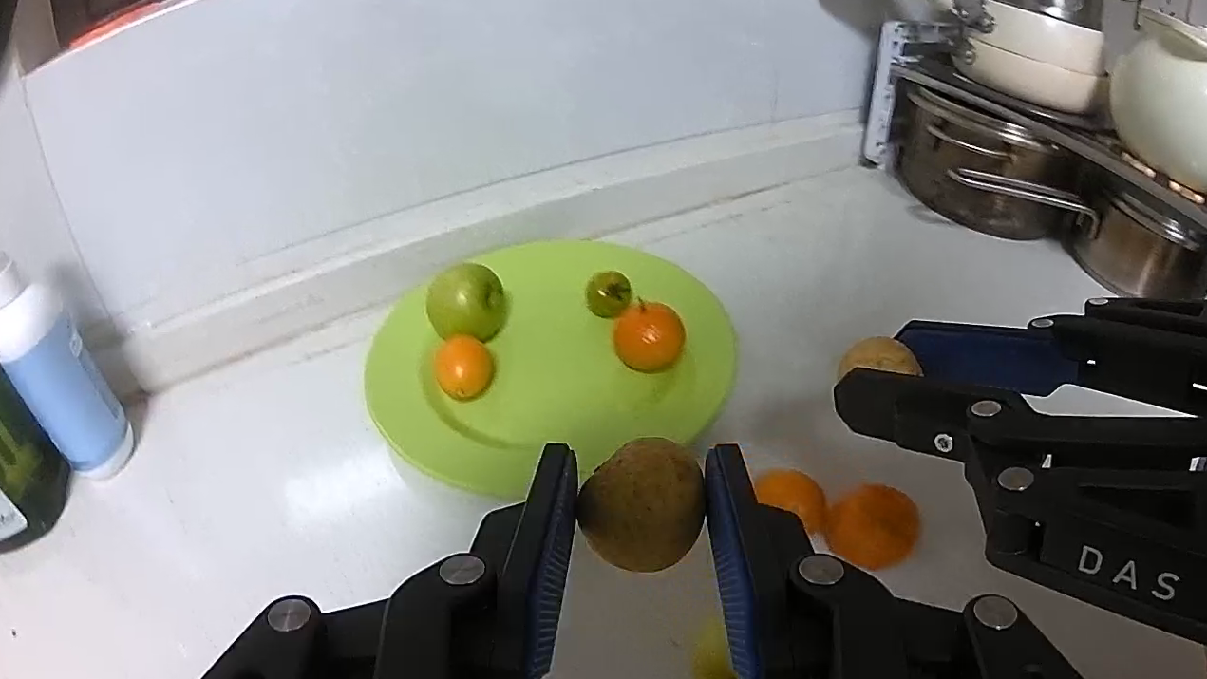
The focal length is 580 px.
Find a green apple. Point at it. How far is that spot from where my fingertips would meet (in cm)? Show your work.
Where the fingertips would meet: pixel (637, 464), depth: about 13.1 cm
Green apple: pixel (464, 299), depth: about 33.8 cm
Forward = object depth - fingertip depth = 33.8 - 13.1 = 20.7 cm
Right of the fingertips: about -10.4 cm
Down from the fingertips: about -4.3 cm
Total distance = sqrt(forward^2 + right^2 + down^2) = sqrt(20.7^2 + (-10.4)^2 + (-4.3)^2) = 23.6 cm
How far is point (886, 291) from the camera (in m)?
0.420
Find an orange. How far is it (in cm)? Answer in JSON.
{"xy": [876, 522], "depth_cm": 22.7}
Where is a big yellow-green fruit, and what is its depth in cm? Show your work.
Pixel: (644, 500)
Opposite edges: (599, 554), (694, 458)
Span in the image = sqrt((694 - 599)^2 + (554 - 458)^2) = 135 px
Actual span: about 2.8 cm
Depth = focal length * actual span / span in the image = 580 * 2.8 / 135 = 12.0 cm
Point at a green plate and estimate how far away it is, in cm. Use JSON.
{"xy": [564, 386], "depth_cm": 33.7}
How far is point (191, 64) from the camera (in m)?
0.254
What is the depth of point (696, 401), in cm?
31.0
